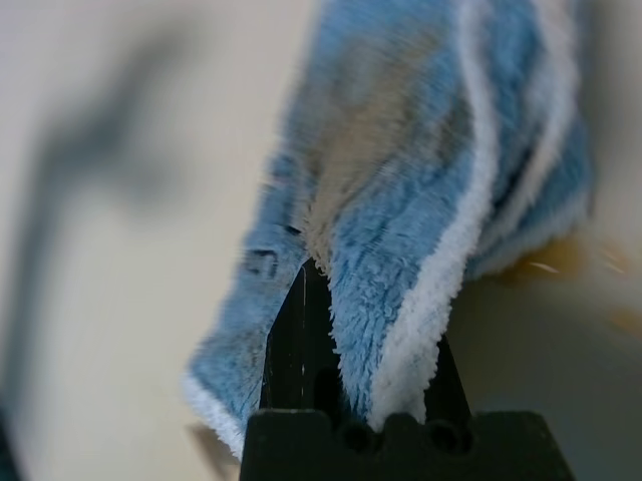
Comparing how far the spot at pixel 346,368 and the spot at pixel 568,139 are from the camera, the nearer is the spot at pixel 346,368.
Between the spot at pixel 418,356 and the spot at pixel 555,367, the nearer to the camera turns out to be the spot at pixel 418,356.
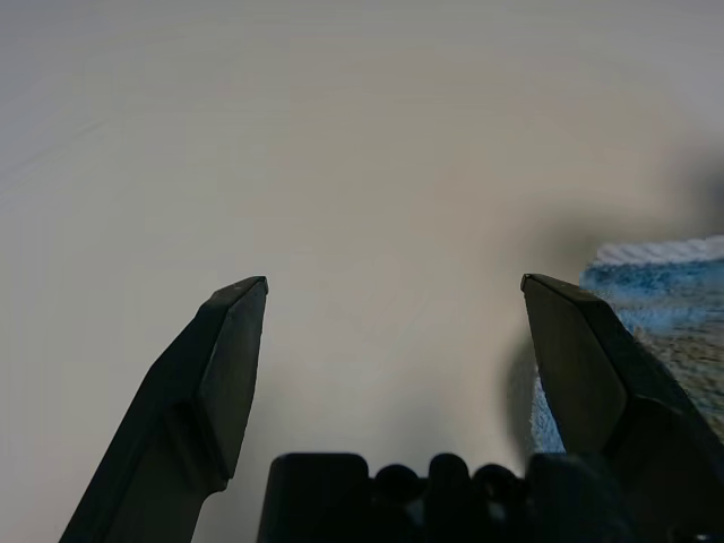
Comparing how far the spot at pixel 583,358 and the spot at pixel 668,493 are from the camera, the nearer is the spot at pixel 668,493.
